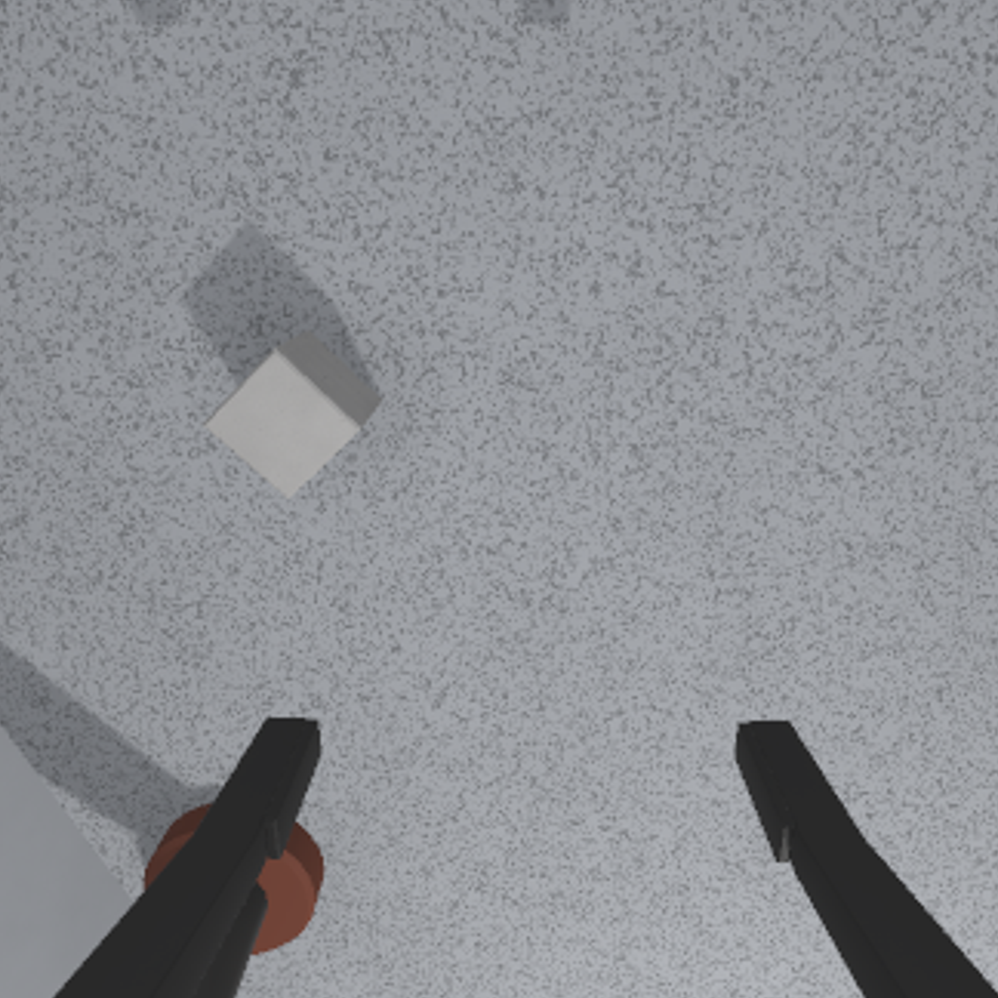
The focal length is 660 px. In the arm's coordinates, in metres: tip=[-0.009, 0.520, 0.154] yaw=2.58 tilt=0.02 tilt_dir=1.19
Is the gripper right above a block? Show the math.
Block: at (294, 414)
Going straight down, the gripper lands at: (525, 479)
Offset right in the image ≈ -0.085 m
Offset up in the image ≈ 0.041 m
Image right, in the arm's axes = (cos(yaw), sin(yaw)) = (cos(2.58), sin(2.58)) = (-0.846, 0.533)
Image up, in the arm's axes = (-sin(yaw), cos(yaw)) = (-0.533, -0.846)
Move = offset right × image right + offset up × image up = -0.085 × (-0.846, 0.533) + 0.041 × (-0.533, -0.846) = (0.050, -0.080) m
Goal = tip + move = (-0.009, 0.520) + (0.050, -0.080) = (0.041, 0.440) m
Distance to move = √(0.050² + (-0.080)²) = 0.094 m
Lined up (within 0.02 m)? 0.094 ≥ 0.02, so no
